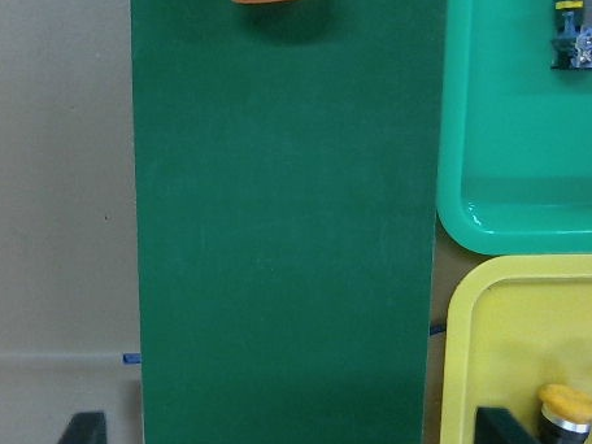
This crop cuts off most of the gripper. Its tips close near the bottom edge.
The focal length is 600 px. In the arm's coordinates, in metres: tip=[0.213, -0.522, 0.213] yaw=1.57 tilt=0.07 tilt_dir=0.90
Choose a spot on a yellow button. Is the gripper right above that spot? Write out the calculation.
Yellow button: at (570, 404)
Spot straight below the gripper: (251, 284)
Gap right in the image ≈ 0.201 m
Gap up in the image ≈ -0.096 m
Image right, in the arm's axes = (cos(yaw), sin(yaw)) = (cos(1.57), sin(1.57)) = (0.001, 1.000)
Image up, in the arm's axes = (-sin(yaw), cos(yaw)) = (-1.000, 0.001)
Move = gap right × image right + gap up × image up = 0.201 × (0.001, 1.000) + (-0.096) × (-1.000, 0.001) = (0.096, 0.201) m
New position = tip + move = (0.213, -0.522) + (0.096, 0.201) = (0.309, -0.321) m
Length of the move = √(0.096² + 0.201²) = 0.223 m
Lined up (within 0.02 m)? 0.223 ≥ 0.02, so no
